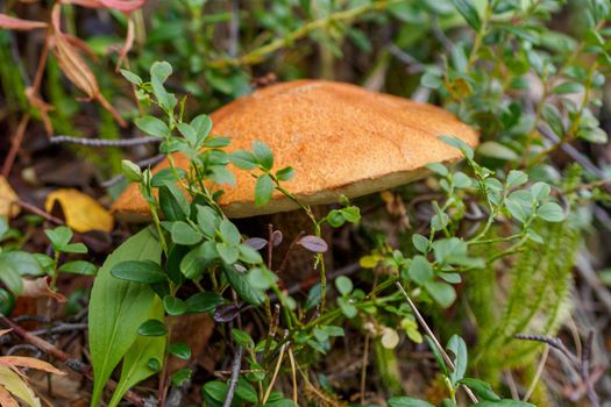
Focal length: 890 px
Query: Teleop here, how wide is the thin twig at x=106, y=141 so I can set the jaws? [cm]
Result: 0.3 cm
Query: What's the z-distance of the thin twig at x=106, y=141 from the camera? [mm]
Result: 380 mm
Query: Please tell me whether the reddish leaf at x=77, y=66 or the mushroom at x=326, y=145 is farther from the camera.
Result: the reddish leaf
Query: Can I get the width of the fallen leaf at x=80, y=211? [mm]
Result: 16 mm
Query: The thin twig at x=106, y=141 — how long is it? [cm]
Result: 4.7 cm
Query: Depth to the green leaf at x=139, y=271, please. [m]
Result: 0.301 m
